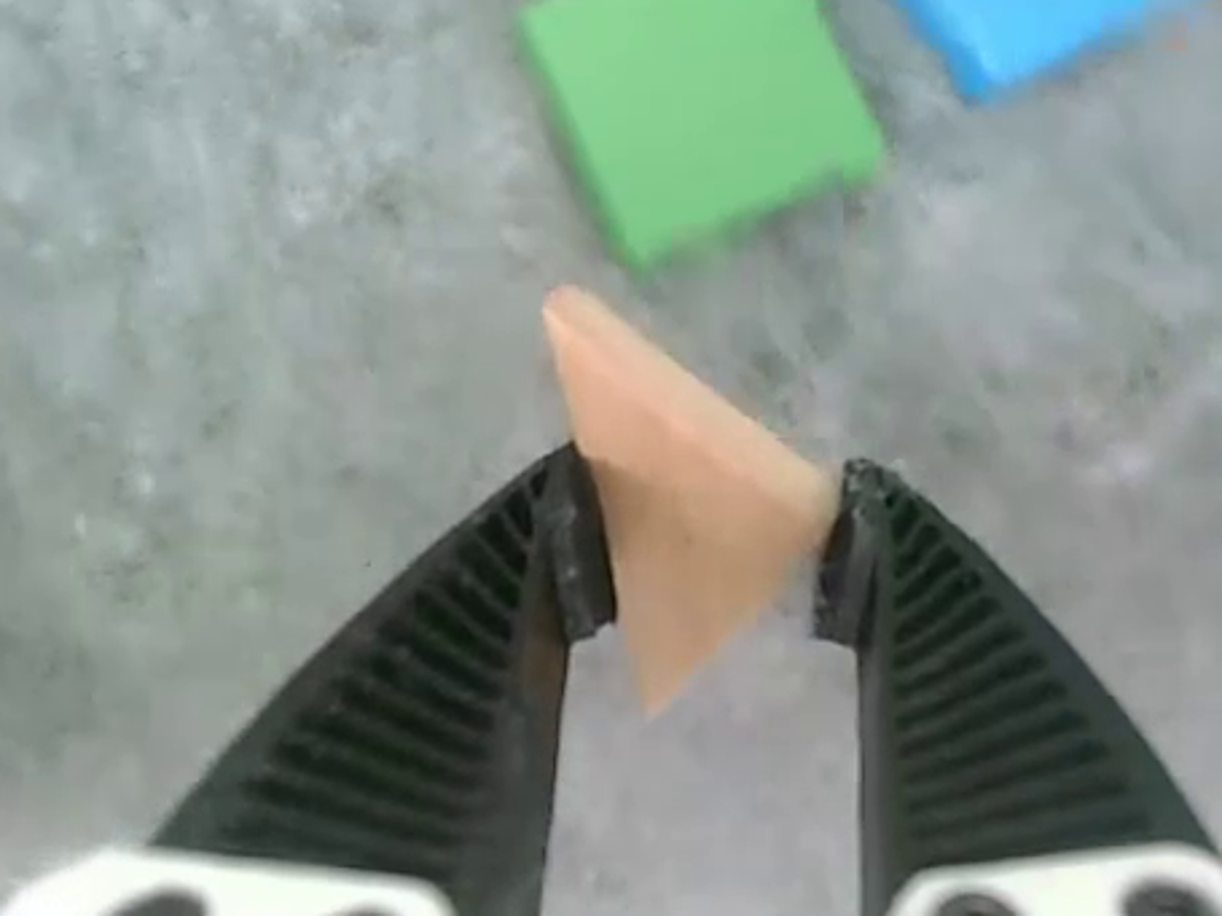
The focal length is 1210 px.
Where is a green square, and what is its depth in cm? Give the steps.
Pixel: (707, 100)
Edges: (568, 143), (831, 40)
Size in the image = √((831 − 568)² + (143 − 40)²) = 282 px
Real size ≈ 4.9 cm
Distance = focal length × real size ÷ size in the image = 1210 × 4.9 ÷ 282 = 21.0 cm
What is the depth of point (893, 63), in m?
0.22
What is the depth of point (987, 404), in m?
0.26
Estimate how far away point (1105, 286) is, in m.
0.25
